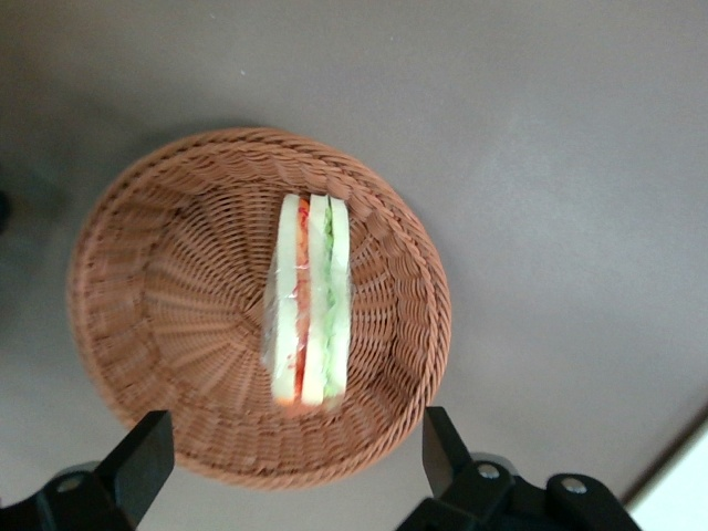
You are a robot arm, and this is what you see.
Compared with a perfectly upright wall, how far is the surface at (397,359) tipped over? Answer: 28 deg
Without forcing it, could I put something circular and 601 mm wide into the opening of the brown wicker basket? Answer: no
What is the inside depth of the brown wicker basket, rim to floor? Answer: 43 mm
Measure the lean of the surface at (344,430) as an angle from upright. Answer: 29 deg
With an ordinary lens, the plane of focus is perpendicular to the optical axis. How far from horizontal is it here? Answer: 15 deg
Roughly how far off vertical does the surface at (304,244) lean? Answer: 44 deg
